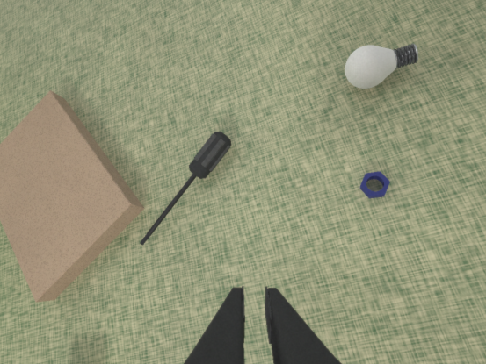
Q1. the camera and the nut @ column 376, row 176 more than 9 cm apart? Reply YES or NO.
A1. YES

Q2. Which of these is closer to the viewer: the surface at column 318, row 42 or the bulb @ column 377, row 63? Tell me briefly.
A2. The bulb @ column 377, row 63 is closer to the camera.

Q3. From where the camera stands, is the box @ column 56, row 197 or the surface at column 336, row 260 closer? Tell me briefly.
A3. The surface at column 336, row 260.

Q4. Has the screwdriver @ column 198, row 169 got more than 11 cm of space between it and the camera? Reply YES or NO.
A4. YES

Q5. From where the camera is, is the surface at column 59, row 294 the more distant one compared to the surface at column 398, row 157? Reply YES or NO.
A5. YES

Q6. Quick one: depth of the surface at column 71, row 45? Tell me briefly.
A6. Looks like 35.9 cm.

